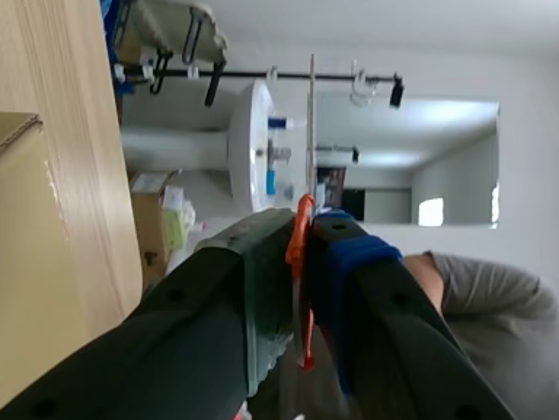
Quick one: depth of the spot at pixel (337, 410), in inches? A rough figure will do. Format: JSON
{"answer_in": 40}

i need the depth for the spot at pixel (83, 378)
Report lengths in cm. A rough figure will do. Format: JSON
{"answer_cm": 7}

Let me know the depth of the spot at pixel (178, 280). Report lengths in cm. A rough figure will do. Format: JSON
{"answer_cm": 10}

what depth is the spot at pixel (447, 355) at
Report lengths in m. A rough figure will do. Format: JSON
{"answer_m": 0.07}

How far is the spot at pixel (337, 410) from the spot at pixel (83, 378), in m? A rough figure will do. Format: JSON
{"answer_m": 1.02}

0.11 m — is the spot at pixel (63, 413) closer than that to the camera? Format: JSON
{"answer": true}

